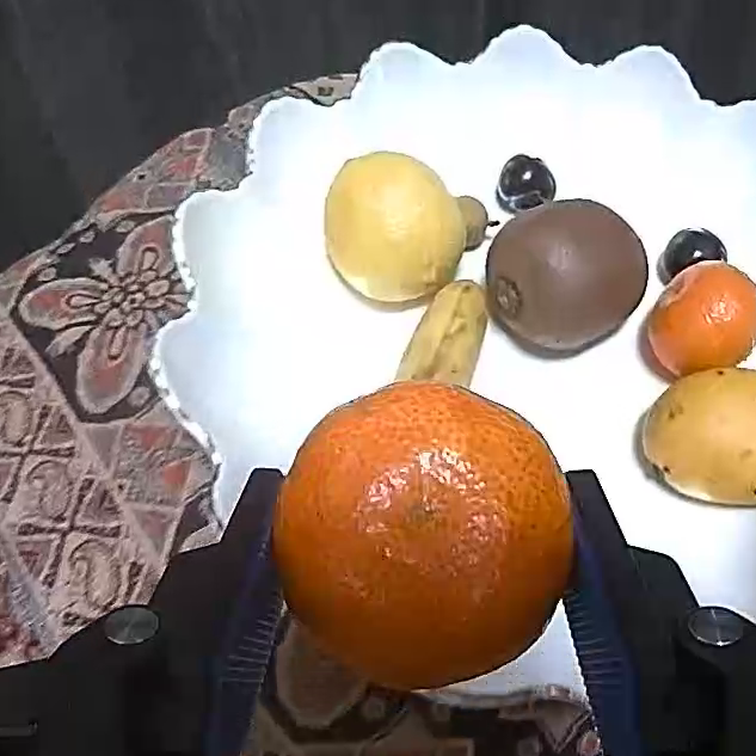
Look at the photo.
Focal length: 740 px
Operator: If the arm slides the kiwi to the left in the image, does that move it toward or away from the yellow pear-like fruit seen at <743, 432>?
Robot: away from
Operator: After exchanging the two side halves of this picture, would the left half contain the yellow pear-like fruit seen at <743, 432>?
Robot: yes
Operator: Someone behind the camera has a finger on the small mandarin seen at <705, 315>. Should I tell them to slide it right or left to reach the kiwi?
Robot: left
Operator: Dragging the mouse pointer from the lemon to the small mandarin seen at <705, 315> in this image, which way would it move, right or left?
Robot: right
